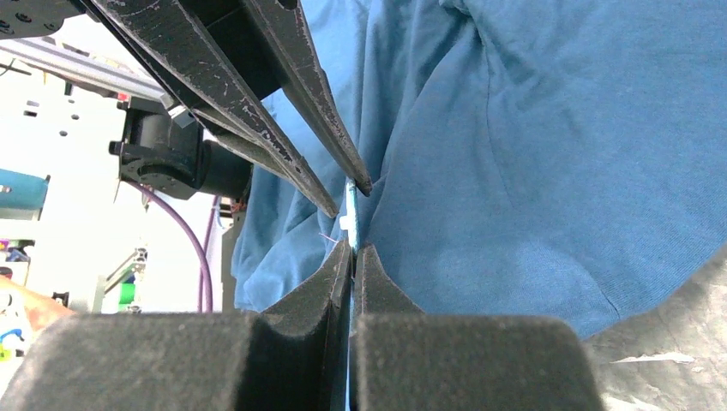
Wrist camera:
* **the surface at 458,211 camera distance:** 22.5 cm
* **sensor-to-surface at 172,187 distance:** 38.3 cm
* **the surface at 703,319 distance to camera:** 15.0 cm
